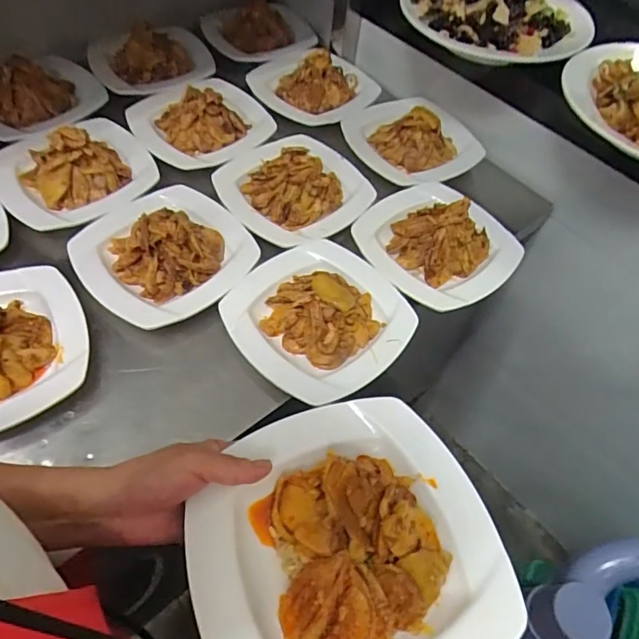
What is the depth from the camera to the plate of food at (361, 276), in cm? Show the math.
Opposite edges: (259, 264), (374, 379)
True size across the line of sight ≈ 19.7 cm
Apparent size = √((374 − 259)² + (379 − 264)²) = 163 px
Focal length ≈ 490 px
Distance = focal length × true size ÷ apparent size = 490 × 19.7 ÷ 163 = 59.2 cm
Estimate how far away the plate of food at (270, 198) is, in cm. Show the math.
Opposite edges: (252, 149), (336, 233)
True size across the line of sight ≈ 16.0 cm
Apparent size = √((336 − 252)² + (233 − 149)²) = 119 px
Distance = focal length × true size ÷ apparent size = 490 × 16.0 ÷ 119 = 65.9 cm
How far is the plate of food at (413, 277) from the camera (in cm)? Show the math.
Opposite edges: (381, 200), (490, 294)
True size across the line of sight ≈ 18.6 cm
Apparent size = √((490 − 381)² + (294 − 200)²) = 144 px
Distance = focal length × true size ÷ apparent size = 490 × 18.6 ÷ 144 = 63.3 cm
